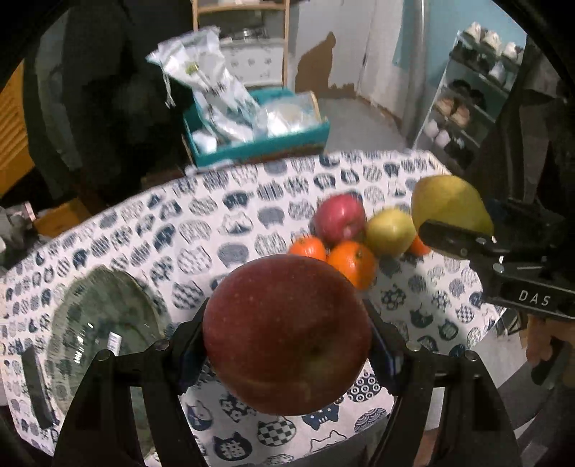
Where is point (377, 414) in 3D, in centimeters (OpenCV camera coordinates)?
(9.8, 18.5, 16.9)

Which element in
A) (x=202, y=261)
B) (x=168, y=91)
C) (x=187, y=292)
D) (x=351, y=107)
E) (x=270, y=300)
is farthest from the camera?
(x=351, y=107)

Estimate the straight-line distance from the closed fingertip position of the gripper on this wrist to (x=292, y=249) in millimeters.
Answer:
138

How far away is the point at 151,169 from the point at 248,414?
0.800 meters

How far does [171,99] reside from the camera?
1.195 feet

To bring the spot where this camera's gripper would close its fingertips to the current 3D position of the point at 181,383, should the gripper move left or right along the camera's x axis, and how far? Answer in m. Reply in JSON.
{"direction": "left", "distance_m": 0.037}

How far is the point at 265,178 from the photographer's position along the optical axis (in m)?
0.348

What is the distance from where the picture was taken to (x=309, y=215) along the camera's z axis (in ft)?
1.097

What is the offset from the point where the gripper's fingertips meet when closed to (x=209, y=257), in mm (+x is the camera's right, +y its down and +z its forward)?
(-96, -16, 135)

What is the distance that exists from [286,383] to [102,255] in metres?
0.356

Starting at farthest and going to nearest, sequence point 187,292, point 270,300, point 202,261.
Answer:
1. point 202,261
2. point 187,292
3. point 270,300

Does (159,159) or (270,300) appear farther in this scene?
(159,159)

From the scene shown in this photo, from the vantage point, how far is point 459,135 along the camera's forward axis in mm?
756

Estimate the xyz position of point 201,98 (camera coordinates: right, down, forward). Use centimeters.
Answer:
(-19.4, -32.8, 39.9)

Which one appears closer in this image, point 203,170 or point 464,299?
point 464,299

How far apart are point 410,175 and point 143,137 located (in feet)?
2.176

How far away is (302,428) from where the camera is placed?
16.6 centimetres

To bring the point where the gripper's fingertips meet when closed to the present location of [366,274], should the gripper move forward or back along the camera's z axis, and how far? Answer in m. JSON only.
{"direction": "forward", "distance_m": 0.114}

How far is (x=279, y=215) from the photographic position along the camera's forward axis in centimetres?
32.7

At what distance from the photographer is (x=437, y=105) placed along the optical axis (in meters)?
0.778

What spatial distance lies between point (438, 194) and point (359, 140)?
1.211 meters

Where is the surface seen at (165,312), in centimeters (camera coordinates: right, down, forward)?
(-13.8, 8.1, 21.8)

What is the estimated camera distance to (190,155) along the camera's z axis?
460mm

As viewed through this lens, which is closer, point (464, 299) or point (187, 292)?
point (187, 292)

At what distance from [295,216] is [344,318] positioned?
0.862 feet

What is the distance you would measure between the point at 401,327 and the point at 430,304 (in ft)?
0.214

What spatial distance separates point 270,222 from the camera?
1.046 ft
